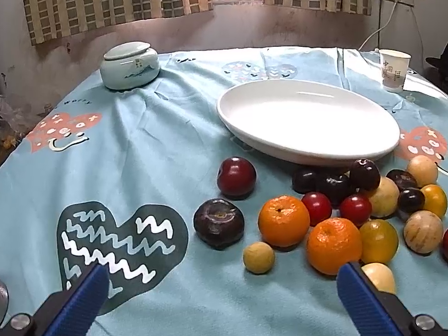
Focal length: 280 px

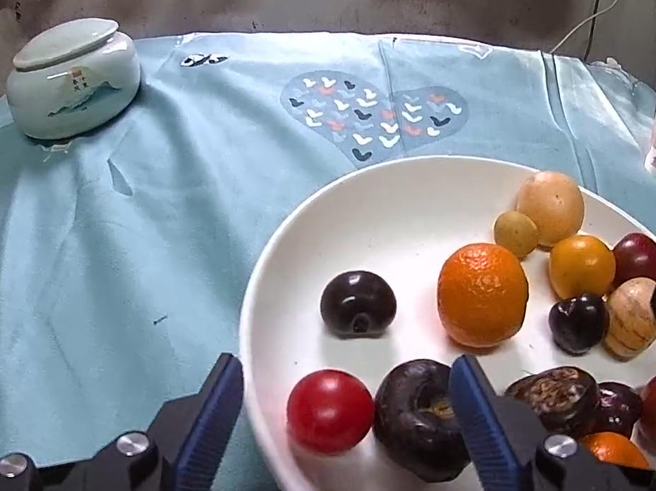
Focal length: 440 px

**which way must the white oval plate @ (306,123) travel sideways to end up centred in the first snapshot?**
left

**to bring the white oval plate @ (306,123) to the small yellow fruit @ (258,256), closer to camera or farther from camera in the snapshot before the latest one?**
closer

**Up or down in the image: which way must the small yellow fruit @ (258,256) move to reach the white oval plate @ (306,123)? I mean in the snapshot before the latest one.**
up

